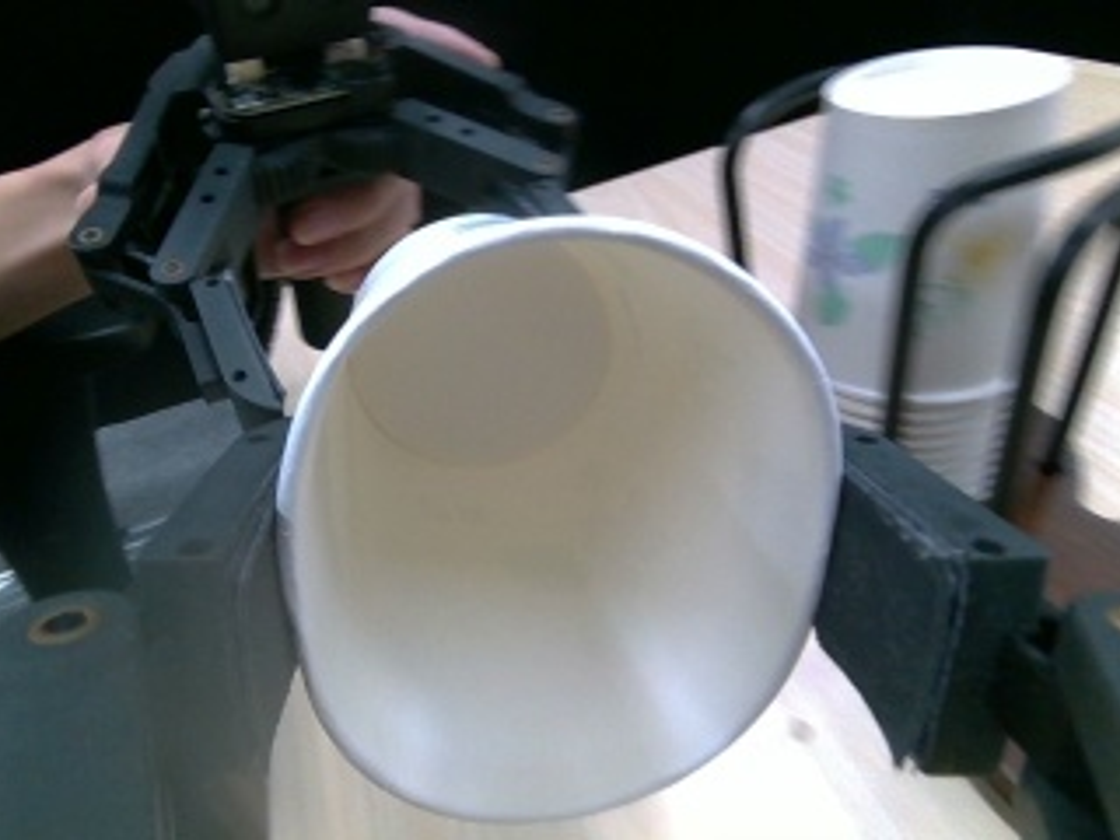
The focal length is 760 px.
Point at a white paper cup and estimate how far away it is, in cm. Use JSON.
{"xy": [558, 481], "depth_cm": 14.1}
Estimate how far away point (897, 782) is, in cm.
19.1
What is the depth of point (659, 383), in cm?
12.0
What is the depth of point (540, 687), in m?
0.097
